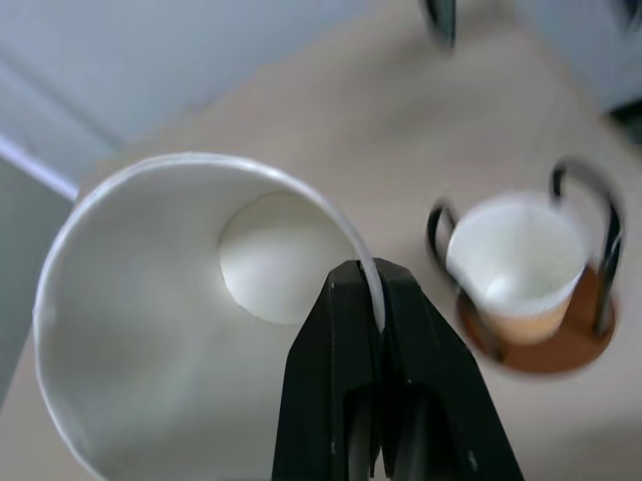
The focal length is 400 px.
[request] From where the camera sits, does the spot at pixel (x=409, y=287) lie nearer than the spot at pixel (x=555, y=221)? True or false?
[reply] true
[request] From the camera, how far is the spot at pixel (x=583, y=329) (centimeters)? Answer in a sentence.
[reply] The depth is 26.4 cm.
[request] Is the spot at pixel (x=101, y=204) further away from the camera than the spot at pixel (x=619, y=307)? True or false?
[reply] false
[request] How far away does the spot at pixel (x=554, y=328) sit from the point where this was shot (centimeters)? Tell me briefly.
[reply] Roughly 25.7 cm from the viewpoint.
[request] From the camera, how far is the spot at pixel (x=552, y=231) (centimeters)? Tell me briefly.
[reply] About 22.6 cm from the camera.
